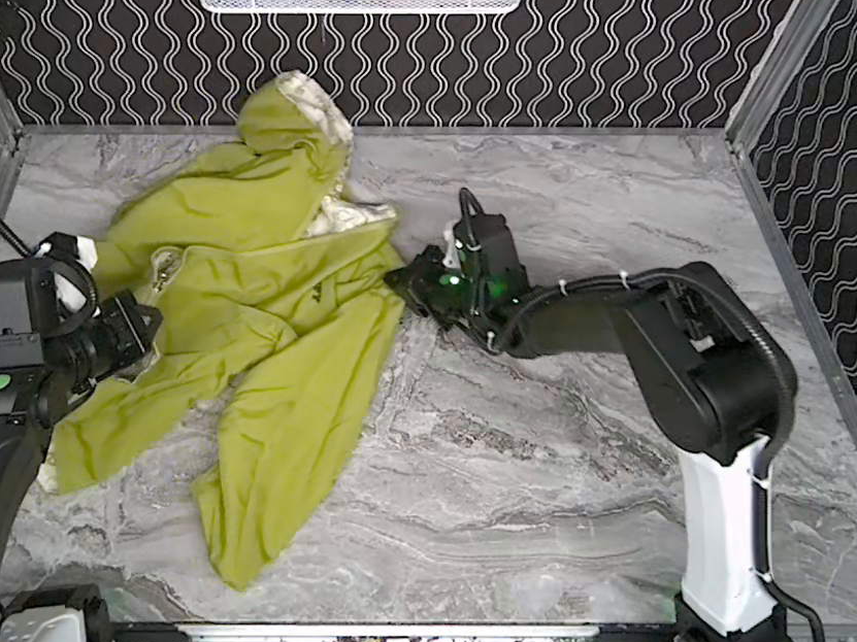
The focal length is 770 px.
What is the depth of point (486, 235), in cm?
82.4
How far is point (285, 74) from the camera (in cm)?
116.8
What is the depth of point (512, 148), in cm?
120.9
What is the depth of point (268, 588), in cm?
81.1
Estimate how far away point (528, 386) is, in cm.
95.2
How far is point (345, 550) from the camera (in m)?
0.836
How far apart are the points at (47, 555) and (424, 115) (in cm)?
81.1
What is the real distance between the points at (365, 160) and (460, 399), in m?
0.407
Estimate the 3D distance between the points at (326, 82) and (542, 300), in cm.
56.2
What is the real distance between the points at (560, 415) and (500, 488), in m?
0.121
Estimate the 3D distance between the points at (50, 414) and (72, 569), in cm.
33.0
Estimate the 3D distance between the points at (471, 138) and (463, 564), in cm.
63.4
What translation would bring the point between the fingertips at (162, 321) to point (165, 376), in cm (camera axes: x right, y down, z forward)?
-1.7, 8.0, 9.4
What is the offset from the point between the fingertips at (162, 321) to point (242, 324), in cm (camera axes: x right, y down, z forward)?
7.3, 1.9, 11.2
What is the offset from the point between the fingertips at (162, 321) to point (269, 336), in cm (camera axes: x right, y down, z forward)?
10.6, 3.4, 11.0
